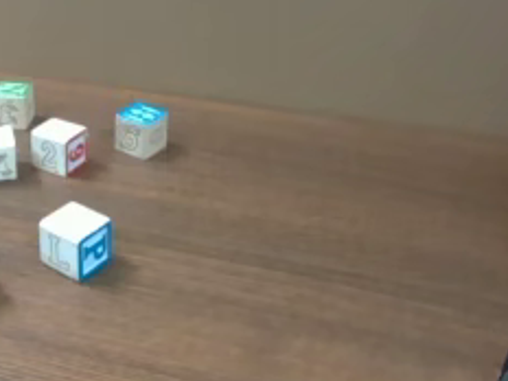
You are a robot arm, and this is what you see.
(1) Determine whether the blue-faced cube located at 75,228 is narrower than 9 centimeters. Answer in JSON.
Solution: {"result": true}
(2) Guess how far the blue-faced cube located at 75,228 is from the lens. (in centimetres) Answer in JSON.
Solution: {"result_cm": 39.9}
